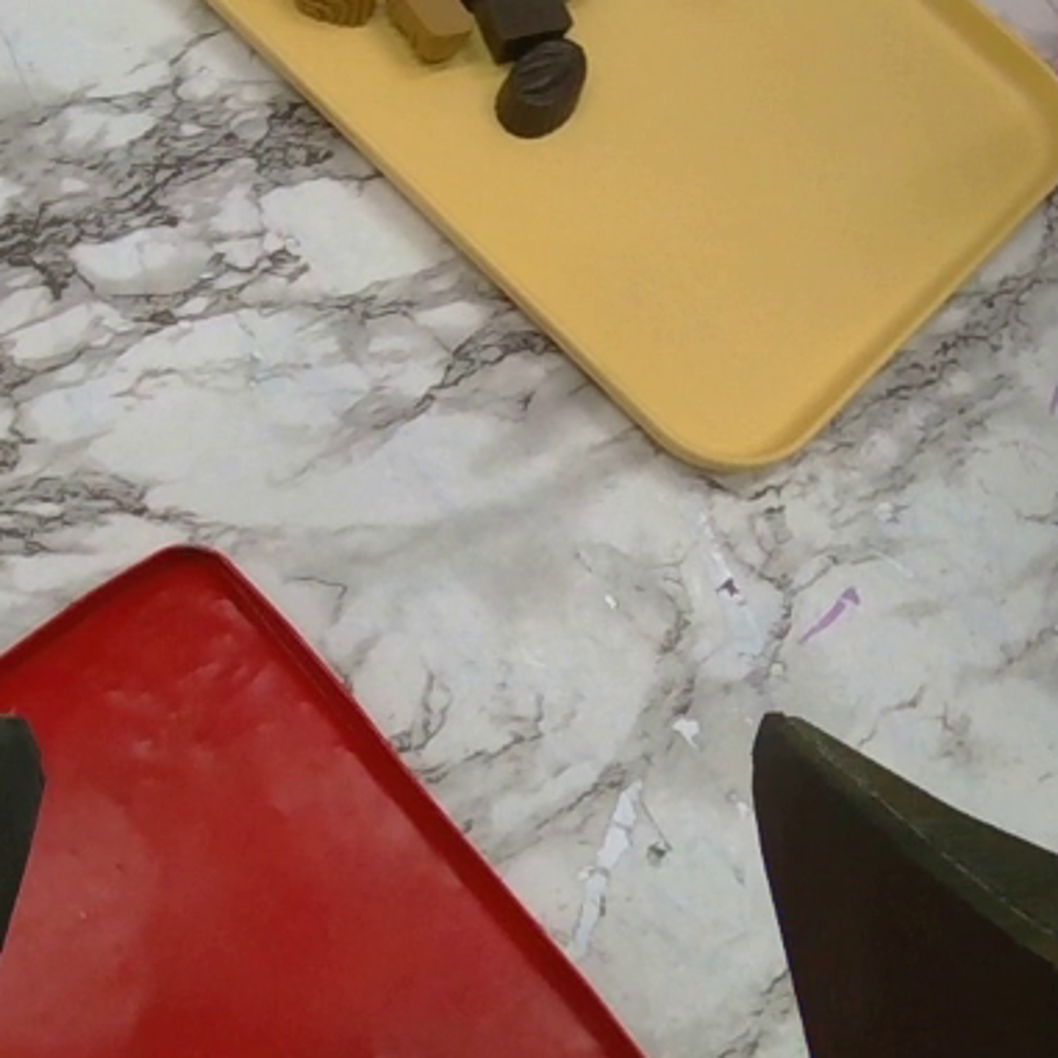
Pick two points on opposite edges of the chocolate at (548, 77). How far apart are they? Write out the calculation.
Physical span ≈ 3.4 cm
Edge pixels: (520, 134), (567, 39)
Span in the image = √((567 − 520)² + (134 − 39)²) = 106 px
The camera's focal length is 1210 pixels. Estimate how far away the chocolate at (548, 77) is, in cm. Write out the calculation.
Distance from the camera = focal length × physical span ÷ span in the image = 1210 × 3.4 ÷ 106 = 38.8 cm
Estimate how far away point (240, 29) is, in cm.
38.4
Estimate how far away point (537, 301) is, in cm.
37.9
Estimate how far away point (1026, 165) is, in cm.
43.1
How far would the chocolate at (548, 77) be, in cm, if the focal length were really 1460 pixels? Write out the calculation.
Distance from the camera = focal length × physical span ÷ span in the image = 1460 × 3.4 ÷ 106 = 46.8 cm
